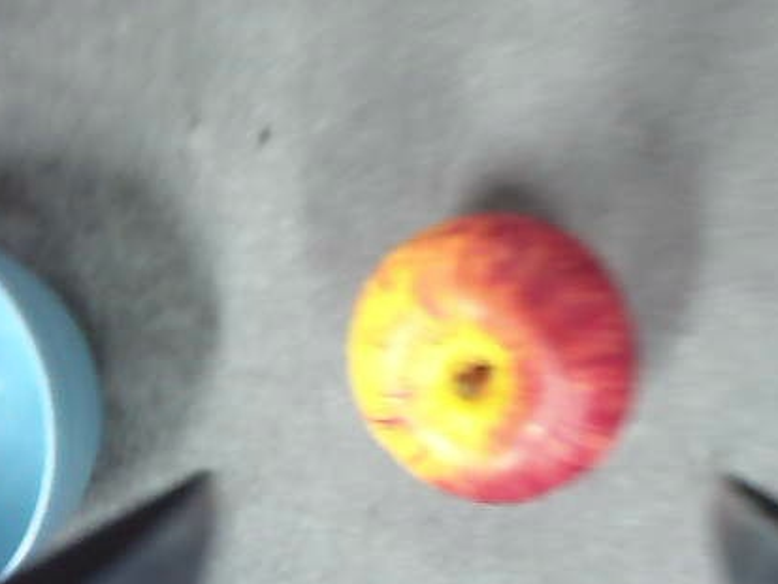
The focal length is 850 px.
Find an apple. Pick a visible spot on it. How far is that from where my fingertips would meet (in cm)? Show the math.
Where the fingertips would meet: at (471, 490), depth ~ 13.4 cm
Apple: at (492, 356), depth ~ 20.5 cm
Ahead = object depth - fingertip depth = 20.5 - 13.4 = 7.1 cm
Right of the fingertips ~ 0.5 cm
Down from the fingertips ~ -1.9 cm
Distance = sqrt(ahead**2 + right**2 + down**2) = sqrt(7.1**2 + 0.5**2 + (-1.9)**2) = 7.4 cm
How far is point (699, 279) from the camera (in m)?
0.252
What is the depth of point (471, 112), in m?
0.260
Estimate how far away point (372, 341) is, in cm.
21.5
